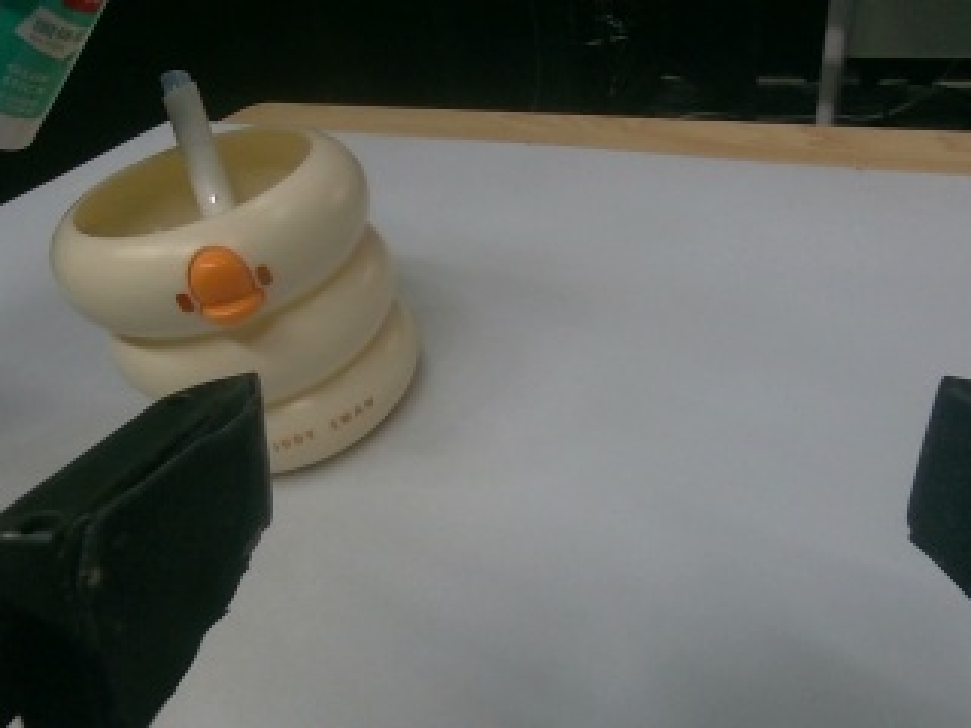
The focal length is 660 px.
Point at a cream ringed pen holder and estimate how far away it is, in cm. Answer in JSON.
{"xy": [250, 289], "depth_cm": 18.8}
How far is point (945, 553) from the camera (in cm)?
7.9
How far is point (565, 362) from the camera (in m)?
0.265
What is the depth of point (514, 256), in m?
0.333
